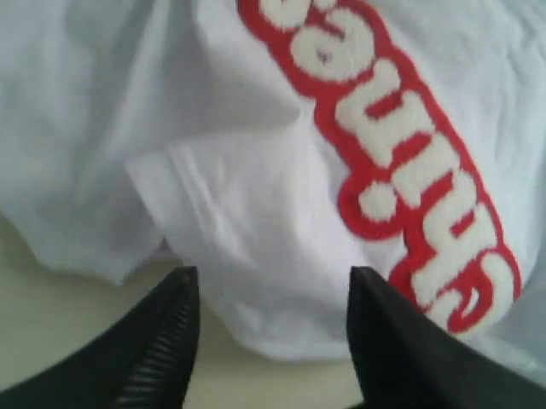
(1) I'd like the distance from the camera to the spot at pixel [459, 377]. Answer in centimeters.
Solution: 6.7 cm
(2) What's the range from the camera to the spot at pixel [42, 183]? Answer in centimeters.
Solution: 20.4 cm
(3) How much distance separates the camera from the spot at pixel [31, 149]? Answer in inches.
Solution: 8.1 in
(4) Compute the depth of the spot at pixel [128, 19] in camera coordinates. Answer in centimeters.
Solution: 20.5 cm
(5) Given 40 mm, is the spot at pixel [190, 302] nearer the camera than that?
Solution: no
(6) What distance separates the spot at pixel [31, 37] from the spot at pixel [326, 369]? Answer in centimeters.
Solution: 24.8 cm
